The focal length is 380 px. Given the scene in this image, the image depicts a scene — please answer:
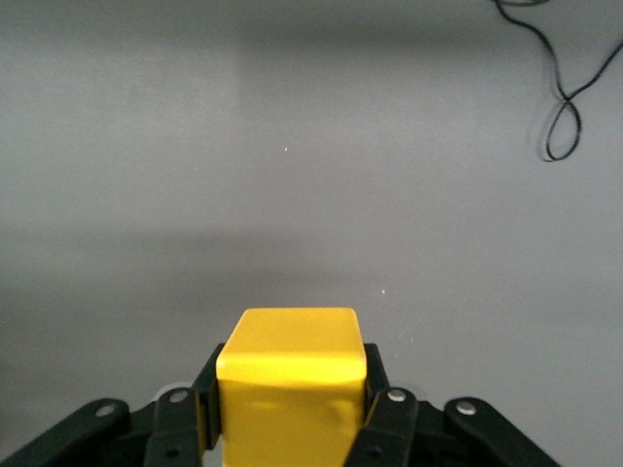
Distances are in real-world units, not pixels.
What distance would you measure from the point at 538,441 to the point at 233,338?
25.10 inches

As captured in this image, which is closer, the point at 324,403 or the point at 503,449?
the point at 503,449

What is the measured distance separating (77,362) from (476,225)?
0.62 metres

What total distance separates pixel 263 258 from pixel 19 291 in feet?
1.22

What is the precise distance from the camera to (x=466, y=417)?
0.334 feet

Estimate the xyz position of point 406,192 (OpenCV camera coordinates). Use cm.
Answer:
(12.1, -5.6, 49.3)

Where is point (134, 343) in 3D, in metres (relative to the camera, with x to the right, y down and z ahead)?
(-0.270, 0.164, 0.564)

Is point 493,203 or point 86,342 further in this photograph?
point 86,342

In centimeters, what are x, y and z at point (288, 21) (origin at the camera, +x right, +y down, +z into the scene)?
(-3.1, -25.8, 45.2)

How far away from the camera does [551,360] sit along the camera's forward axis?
539 millimetres

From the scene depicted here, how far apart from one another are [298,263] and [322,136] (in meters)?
0.17

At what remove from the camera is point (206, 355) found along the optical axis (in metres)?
0.56

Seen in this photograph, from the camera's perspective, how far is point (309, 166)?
0.49 metres

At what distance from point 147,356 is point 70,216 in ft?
0.76

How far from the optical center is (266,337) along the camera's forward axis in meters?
0.14

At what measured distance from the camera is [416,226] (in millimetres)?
502

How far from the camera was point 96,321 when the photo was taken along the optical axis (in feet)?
1.83

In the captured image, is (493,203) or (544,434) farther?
(544,434)

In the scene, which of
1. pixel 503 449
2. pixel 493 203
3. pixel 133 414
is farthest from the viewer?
pixel 493 203

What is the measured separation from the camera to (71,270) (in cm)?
54.1

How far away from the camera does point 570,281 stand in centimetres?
51.1

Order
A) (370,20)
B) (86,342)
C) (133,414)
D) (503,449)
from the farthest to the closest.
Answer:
1. (86,342)
2. (370,20)
3. (133,414)
4. (503,449)

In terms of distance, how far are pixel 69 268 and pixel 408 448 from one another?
23.20 inches
